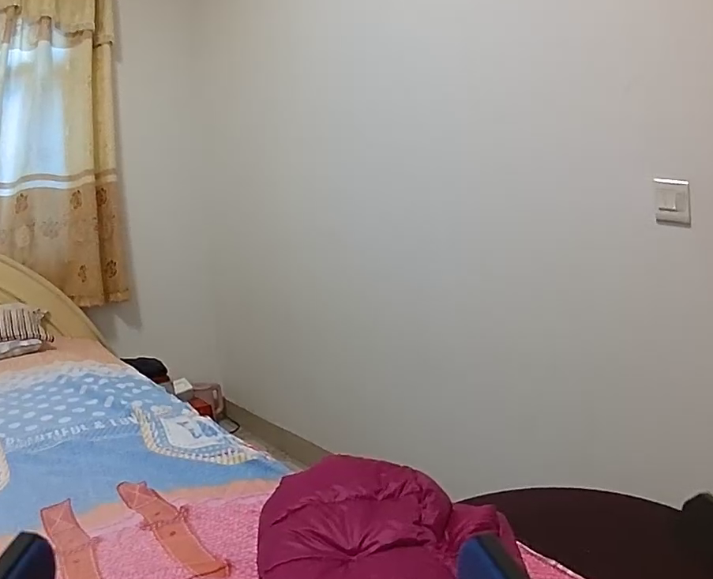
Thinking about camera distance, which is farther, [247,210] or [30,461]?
[247,210]

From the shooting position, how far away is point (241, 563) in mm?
419

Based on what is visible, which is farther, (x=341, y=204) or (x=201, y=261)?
(x=201, y=261)

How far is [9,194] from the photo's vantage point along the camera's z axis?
164.7cm

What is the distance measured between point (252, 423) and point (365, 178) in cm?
128.3

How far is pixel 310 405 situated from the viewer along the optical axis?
6.245 feet

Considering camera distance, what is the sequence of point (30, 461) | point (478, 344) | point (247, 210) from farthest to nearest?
point (247, 210), point (478, 344), point (30, 461)

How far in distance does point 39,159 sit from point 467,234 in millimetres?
1733

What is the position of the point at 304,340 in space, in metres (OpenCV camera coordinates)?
(-0.205, 0.199, 1.894)

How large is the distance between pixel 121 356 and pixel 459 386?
153.2 cm

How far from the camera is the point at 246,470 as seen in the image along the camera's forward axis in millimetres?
654

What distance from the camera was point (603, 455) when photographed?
106.6 centimetres

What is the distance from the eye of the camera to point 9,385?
105.7 centimetres

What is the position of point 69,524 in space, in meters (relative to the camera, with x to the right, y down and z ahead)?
(-0.342, 0.276, 0.459)

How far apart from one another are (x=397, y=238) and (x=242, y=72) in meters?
1.130

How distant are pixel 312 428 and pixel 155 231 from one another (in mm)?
1171

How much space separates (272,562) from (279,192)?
67.17 inches

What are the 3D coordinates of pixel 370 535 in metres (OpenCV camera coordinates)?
(0.017, 0.193, 0.352)

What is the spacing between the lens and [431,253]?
143.6cm

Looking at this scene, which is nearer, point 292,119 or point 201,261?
point 292,119

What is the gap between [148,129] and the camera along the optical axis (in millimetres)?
2108

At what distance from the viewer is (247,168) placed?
204.7 centimetres

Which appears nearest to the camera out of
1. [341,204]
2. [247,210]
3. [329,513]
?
[329,513]
